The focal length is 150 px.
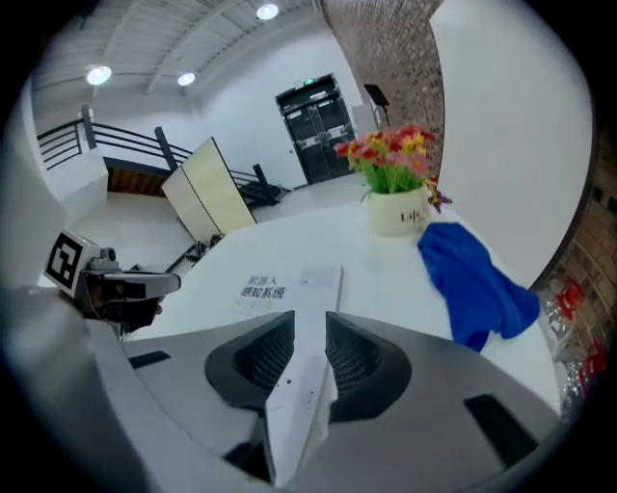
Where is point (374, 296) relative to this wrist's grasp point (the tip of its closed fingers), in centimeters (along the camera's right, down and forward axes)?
(8.9, 1.3, 6.2)

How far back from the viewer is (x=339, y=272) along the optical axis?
0.720 feet

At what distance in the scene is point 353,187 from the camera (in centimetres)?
321.8

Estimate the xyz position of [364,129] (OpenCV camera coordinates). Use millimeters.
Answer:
(1375, -2827, 2934)

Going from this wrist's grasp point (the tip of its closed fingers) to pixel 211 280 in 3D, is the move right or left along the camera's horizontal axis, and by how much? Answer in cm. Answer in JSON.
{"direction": "left", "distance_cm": 25.3}

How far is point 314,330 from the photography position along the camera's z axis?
159 millimetres

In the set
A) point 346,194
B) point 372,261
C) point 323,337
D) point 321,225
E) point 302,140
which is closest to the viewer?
point 323,337

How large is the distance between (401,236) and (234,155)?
20.363 ft

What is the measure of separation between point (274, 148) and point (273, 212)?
8.462 ft

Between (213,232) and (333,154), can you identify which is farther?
(333,154)

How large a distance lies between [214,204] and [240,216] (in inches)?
21.53

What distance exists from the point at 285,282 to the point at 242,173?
5474mm

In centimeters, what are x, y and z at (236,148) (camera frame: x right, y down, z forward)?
(-265.8, -347.5, 445.7)

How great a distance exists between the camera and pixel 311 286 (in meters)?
0.217

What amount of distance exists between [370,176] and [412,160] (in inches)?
3.47

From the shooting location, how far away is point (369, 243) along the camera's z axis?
252 millimetres

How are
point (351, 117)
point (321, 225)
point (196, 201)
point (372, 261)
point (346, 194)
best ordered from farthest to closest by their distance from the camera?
point (351, 117)
point (346, 194)
point (196, 201)
point (321, 225)
point (372, 261)

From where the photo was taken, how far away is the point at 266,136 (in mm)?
4177

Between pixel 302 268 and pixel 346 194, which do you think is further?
pixel 346 194

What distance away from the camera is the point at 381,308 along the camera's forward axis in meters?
0.151

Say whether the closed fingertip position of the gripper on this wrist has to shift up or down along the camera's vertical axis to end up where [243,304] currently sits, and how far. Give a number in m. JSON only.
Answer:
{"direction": "down", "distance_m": 0.055}

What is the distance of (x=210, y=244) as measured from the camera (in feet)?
8.509

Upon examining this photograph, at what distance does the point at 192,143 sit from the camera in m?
3.588

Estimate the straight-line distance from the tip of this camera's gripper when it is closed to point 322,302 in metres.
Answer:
0.088

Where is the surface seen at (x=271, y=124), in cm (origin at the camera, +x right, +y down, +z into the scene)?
(-124.8, -391.7, 393.0)

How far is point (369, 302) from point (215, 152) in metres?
2.571

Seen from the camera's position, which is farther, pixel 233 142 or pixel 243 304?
pixel 233 142
